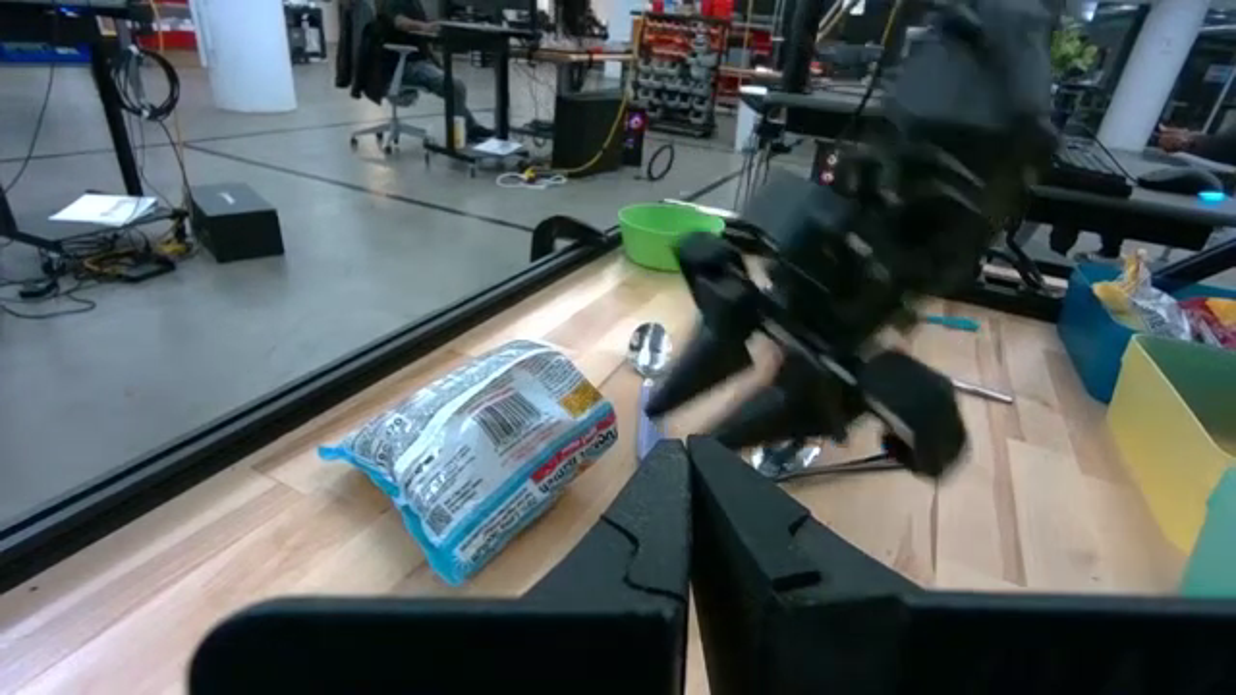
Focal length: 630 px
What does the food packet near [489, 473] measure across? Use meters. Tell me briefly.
0.116 meters wide.

